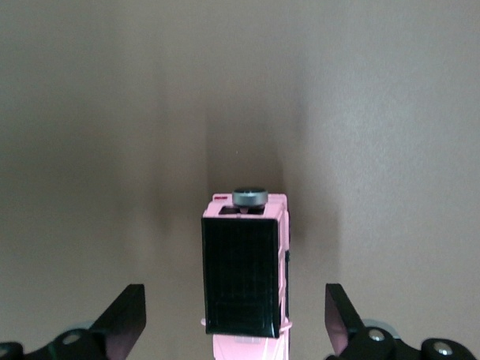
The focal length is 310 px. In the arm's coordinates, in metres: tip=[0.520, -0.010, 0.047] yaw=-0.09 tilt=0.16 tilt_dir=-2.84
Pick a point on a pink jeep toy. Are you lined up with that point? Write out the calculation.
Pink jeep toy: at (246, 277)
Where the gripper would land: (237, 286)
Offset right in the image ≈ 0.006 m
Offset up in the image ≈ 0.006 m
Image right, in the arm's axes = (cos(yaw), sin(yaw)) = (cos(-0.09), sin(-0.09)) = (0.996, -0.090)
Image up, in the arm's axes = (-sin(yaw), cos(yaw)) = (0.090, 0.996)
Move = offset right × image right + offset up × image up = 0.006 × (0.996, -0.090) + 0.006 × (0.090, 0.996) = (0.007, 0.005) m
Target = tip + move = (0.520, -0.010) + (0.007, 0.005) = (0.527, -0.005) m
Length of the move = √(0.007² + 0.005²) = 0.009 m
Lined up (within 0.02 m)? 0.009 < 0.02, so yes
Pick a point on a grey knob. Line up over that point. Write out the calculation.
Grey knob: at (251, 196)
Where the gripper would land: (237, 286)
Offset right in the image ≈ 0.007 m
Offset up in the image ≈ 0.047 m
Image right, in the arm's axes = (cos(yaw), sin(yaw)) = (cos(-0.09), sin(-0.09)) = (0.996, -0.090)
Image up, in the arm's axes = (-sin(yaw), cos(yaw)) = (0.090, 0.996)
Move = offset right × image right + offset up × image up = 0.007 × (0.996, -0.090) + 0.047 × (0.090, 0.996) = (0.011, 0.046) m
Target = tip + move = (0.520, -0.010) + (0.011, 0.046) = (0.531, 0.036) m
Length of the move = √(0.011² + 0.046²) = 0.047 m
Lined up before moving (within 0.02 m)? 0.047 ≥ 0.02, so no
